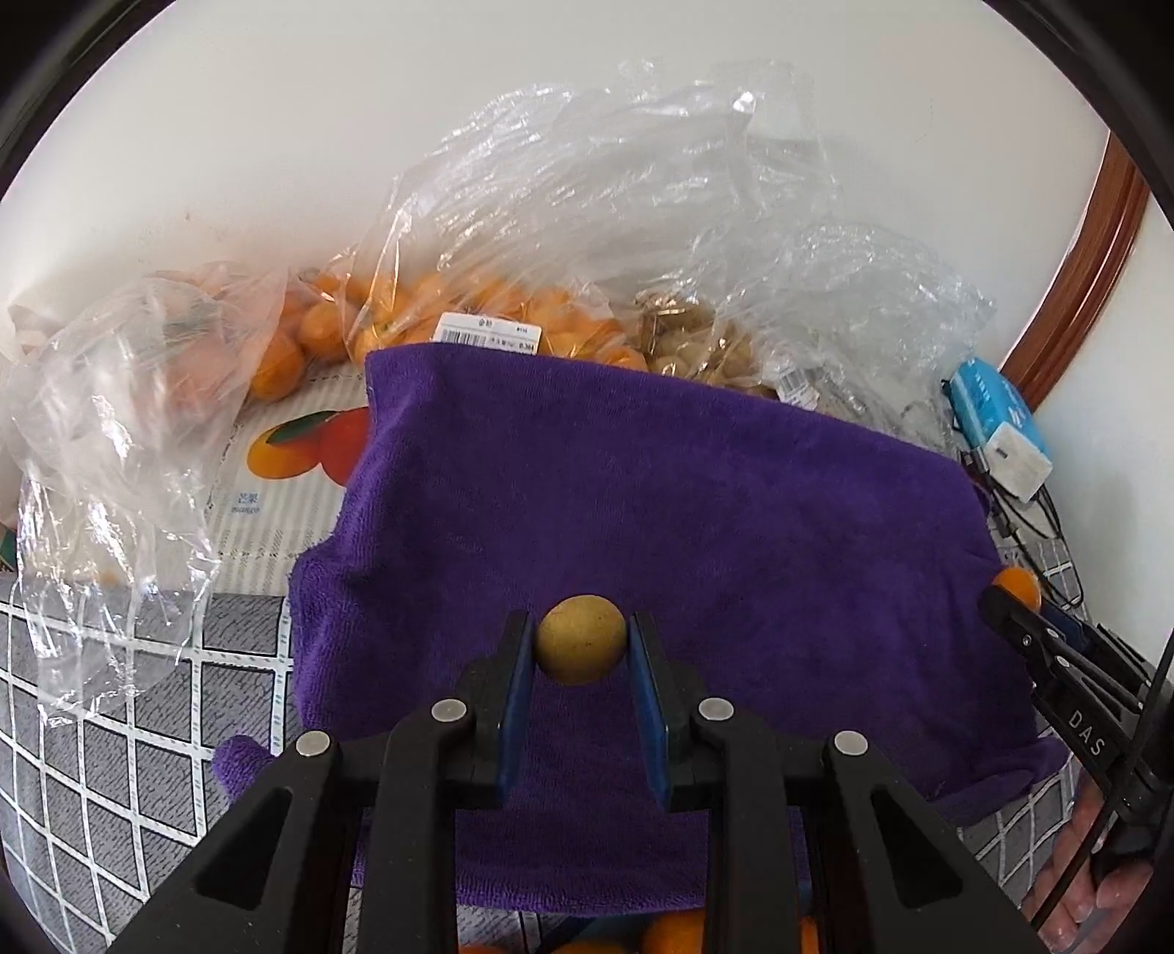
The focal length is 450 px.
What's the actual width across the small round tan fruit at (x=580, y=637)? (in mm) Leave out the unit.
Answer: 23
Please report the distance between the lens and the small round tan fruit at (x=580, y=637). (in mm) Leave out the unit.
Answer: 106
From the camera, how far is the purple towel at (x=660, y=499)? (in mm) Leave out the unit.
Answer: 202
